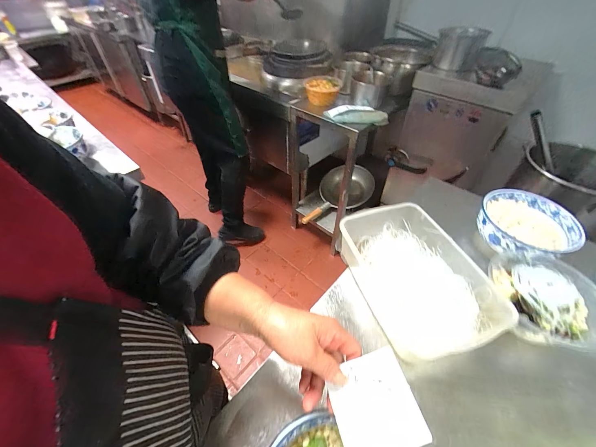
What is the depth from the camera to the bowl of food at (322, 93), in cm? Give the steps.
Edge pixels: (304, 86), (341, 86)
Actual size across the line of sight ≈ 16.5 cm
Apparent size = 341 - 304 = 37 px
Focal length ≈ 250 px
Distance = focal length * actual size / apparent size = 250 * 16.5 / 37 = 111.5 cm
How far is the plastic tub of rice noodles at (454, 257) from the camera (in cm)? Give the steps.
Edge pixels: (383, 206), (467, 351)
Actual size across the line of sight ≈ 31.7 cm
Apparent size = sqrt((467 - 383)^2 + (351 - 206)^2) = 168 px
Distance = focal length * actual size / apparent size = 250 * 31.7 / 168 = 47.2 cm
